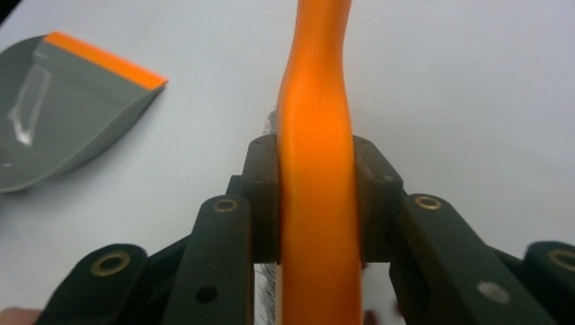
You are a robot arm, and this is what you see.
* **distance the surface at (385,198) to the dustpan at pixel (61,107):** 12.4in
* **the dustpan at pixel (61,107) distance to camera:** 10.8in
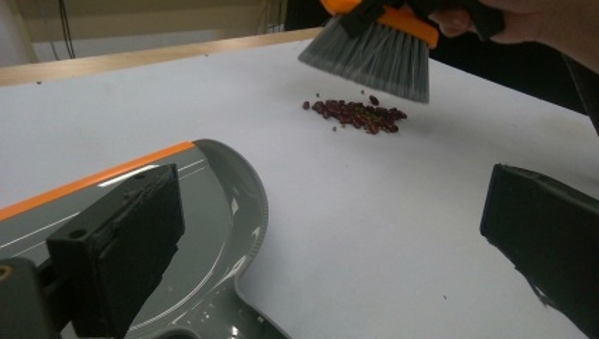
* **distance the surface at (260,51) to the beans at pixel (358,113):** 8.7in
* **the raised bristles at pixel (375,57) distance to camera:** 12.1in
